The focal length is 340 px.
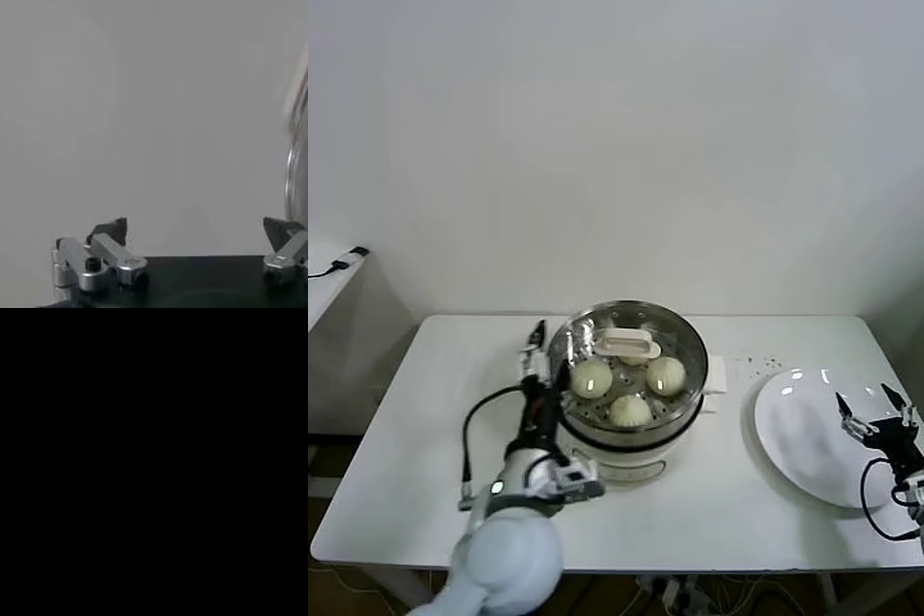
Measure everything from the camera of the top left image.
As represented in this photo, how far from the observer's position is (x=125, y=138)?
620mm

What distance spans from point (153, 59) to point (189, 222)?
297 mm

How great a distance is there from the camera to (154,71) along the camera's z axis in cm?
60.3

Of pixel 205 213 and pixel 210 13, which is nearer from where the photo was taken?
pixel 210 13

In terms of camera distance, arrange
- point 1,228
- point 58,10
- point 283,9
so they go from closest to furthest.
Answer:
point 283,9 < point 58,10 < point 1,228

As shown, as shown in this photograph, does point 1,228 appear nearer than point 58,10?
No

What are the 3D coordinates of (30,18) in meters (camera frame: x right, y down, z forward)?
(-0.218, -0.241, 0.616)

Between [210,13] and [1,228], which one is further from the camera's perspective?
[1,228]

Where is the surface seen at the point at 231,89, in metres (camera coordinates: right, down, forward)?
(0.137, -0.112, 0.595)

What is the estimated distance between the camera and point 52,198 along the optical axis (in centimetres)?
64.3

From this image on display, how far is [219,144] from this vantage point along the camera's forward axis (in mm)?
607

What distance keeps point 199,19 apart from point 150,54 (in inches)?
4.07

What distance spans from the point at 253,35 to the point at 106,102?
281 mm

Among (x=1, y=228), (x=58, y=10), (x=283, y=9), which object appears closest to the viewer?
(x=283, y=9)

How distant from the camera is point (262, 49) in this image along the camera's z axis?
1.898ft

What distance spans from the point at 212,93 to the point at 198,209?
0.210 m

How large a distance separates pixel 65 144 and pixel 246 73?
13.67 inches

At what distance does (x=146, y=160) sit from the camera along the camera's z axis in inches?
24.45

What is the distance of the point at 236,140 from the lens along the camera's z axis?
60.4 cm

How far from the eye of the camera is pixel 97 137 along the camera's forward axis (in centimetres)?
62.5

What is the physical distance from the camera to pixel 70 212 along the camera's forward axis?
25.29 inches

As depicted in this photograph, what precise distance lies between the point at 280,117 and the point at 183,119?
6.73 inches

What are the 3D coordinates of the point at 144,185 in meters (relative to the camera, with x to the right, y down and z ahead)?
(-0.015, 0.057, 0.626)
